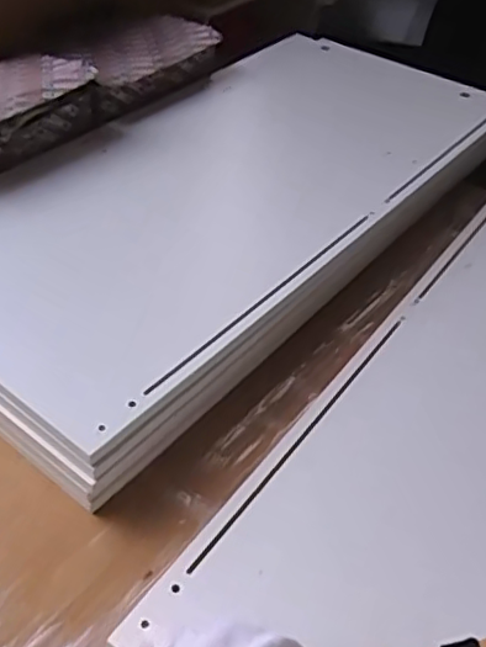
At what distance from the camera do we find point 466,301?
31.18 inches

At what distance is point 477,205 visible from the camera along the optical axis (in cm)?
90.5

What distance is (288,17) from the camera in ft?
5.09

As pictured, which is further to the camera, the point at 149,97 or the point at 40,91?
the point at 149,97

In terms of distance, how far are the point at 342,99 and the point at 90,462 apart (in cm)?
76.7

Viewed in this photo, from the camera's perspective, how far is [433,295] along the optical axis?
77.7cm

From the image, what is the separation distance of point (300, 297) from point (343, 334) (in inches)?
2.32

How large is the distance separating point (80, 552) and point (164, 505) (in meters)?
0.07

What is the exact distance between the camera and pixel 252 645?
0.39 m

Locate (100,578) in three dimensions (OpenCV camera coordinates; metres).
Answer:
(-0.102, 0.182, 0.494)

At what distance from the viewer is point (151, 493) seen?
557mm

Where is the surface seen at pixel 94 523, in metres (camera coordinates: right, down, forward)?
(-0.114, 0.152, 0.527)

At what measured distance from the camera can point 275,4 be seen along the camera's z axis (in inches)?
59.19

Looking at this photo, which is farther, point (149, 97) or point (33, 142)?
point (149, 97)

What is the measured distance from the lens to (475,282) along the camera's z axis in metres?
0.80

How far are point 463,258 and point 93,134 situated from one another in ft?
1.54

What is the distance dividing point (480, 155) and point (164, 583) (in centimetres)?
69.8

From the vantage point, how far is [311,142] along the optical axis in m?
1.08

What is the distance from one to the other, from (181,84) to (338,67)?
0.825 ft

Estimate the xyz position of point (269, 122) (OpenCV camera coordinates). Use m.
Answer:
(0.037, -0.300, 1.055)
